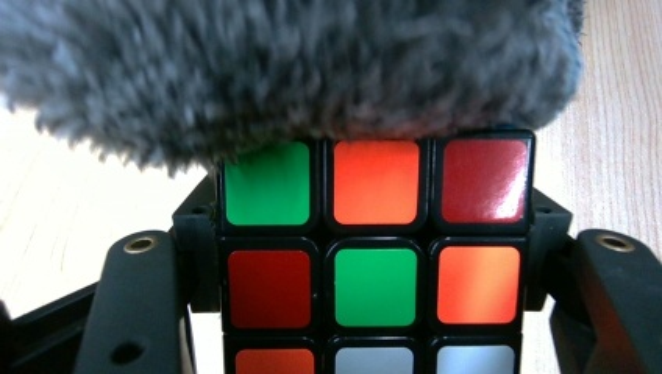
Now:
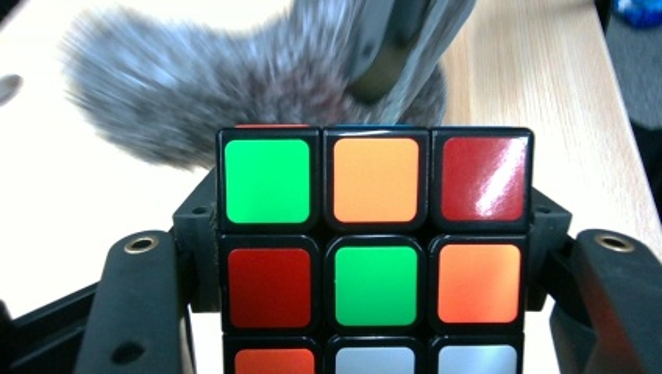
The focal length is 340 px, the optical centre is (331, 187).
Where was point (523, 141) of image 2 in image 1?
moved
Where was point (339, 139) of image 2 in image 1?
moved
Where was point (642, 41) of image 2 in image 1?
out of view
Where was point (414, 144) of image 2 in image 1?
moved
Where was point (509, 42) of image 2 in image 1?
out of view
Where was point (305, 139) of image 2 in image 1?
moved
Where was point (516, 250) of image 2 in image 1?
moved
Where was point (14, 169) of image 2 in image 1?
out of view
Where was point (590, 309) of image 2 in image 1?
on the gripper
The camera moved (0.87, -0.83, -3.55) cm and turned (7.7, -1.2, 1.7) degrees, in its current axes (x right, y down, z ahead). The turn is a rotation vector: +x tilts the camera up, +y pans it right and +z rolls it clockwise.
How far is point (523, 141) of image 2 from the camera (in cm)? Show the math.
Match in image 1: it moved, so can't triangulate
Estimated depth: about 6.8 cm
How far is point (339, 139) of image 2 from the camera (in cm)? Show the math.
Match in image 1: it moved, so can't triangulate
Estimated depth: about 6.7 cm
